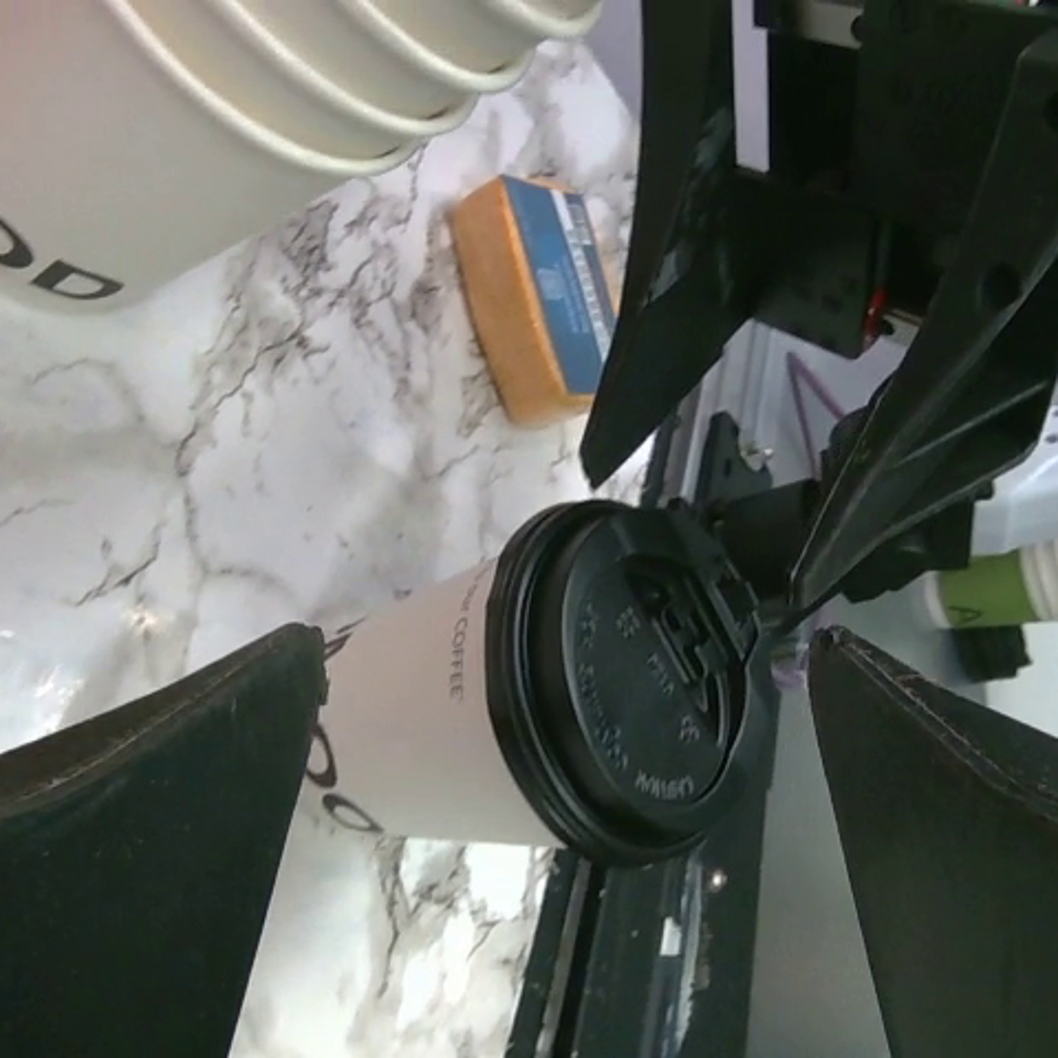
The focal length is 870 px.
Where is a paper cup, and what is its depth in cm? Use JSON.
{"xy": [351, 42], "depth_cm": 15.0}
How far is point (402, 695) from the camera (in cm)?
21.4
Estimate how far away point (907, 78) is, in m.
0.185
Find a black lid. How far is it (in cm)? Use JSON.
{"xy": [624, 627], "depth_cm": 20.1}
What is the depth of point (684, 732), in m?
0.206
